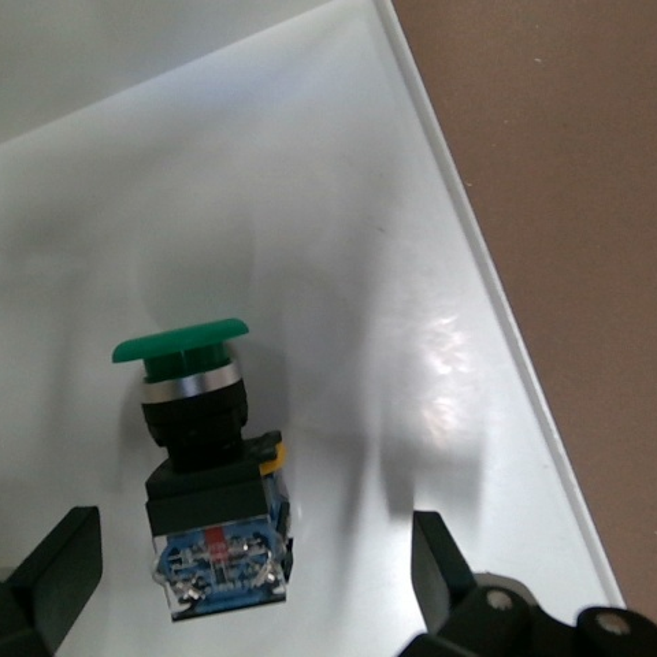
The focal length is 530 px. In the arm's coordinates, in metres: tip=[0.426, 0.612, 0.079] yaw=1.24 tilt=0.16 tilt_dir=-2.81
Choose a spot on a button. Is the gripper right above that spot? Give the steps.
Button: at (203, 459)
Going straight down, the gripper lands at: (261, 523)
Gap right in the picture: about -0.013 m
Gap up in the picture: about 0.024 m
Picture right, in the arm's axes = (cos(yaw), sin(yaw)) = (cos(1.24), sin(1.24)) = (0.325, 0.946)
Picture up, in the arm's axes = (-sin(yaw), cos(yaw)) = (-0.946, 0.325)
Move = gap right * picture right + gap up * picture up = -0.013 * (0.325, 0.946) + 0.024 * (-0.946, 0.325) = (-0.027, -0.004) m
Target = tip + move = (0.426, 0.612) + (-0.027, -0.004) = (0.399, 0.608) m
Distance to move = sqrt((-0.027)^2 + (-0.004)^2) = 0.027 m
Lined up (within 0.02 m)? 0.027 >= 0.02, so no
